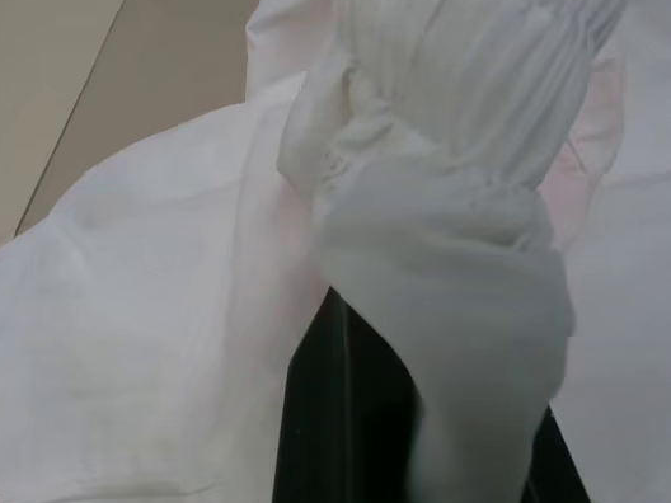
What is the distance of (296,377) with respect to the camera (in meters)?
0.066

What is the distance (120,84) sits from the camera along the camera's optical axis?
25.8cm

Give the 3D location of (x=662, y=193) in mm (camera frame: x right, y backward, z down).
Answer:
(134, -202, -24)

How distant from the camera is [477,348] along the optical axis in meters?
0.069

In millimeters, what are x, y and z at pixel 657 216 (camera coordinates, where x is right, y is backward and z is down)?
(130, -198, -14)

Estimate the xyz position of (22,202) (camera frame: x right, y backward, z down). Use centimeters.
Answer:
(-14.5, -22.9, -2.3)

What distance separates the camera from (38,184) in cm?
23.5

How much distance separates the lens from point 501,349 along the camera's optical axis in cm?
7.0

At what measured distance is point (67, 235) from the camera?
20.1 cm

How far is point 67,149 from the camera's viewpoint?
0.240 m

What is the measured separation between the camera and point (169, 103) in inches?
9.62

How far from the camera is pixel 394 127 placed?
0.069m
